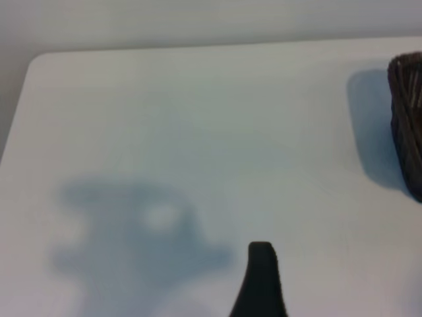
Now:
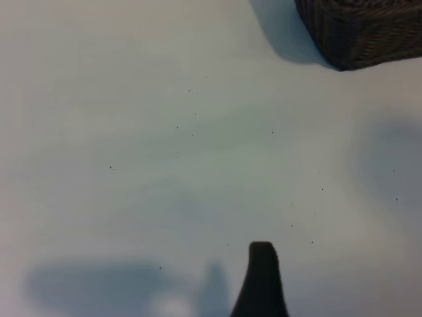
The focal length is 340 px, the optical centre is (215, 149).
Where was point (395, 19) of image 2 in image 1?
out of view
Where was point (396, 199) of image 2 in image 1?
out of view
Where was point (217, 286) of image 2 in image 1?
out of view
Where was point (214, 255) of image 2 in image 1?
out of view
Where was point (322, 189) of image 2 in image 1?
out of view
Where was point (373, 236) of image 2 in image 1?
out of view
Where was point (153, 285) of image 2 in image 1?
out of view
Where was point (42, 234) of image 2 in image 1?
out of view
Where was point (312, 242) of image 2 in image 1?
out of view
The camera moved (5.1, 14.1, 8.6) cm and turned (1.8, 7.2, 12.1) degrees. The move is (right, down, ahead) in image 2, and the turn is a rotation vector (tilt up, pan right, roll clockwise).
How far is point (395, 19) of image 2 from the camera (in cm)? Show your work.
Match in image 1: out of view, so can't triangulate
Depth ≈ 26.9 cm
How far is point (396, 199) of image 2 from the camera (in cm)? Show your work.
Match in image 1: out of view, so can't triangulate
Depth ≈ 26.1 cm
